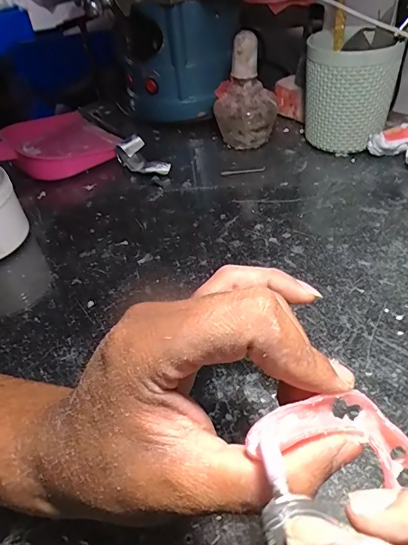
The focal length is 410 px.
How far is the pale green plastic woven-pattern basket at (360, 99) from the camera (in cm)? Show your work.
Endpoints: (329, 31), (329, 152)
Real span: about 13.4 cm
Span in pixels = 152 - 31 = 121 px
Distance from the camera = focal length * real span / span in pixels = 410 * 13.4 / 121 = 45.4 cm
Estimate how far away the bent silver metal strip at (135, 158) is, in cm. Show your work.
Endpoints: (124, 139), (165, 176)
Real span: about 6.4 cm
Span in pixels = sqrt((165 - 124)^2 + (176 - 139)^2) = 55 px
Distance from the camera = focal length * real span / span in pixels = 410 * 6.4 / 55 = 47.7 cm
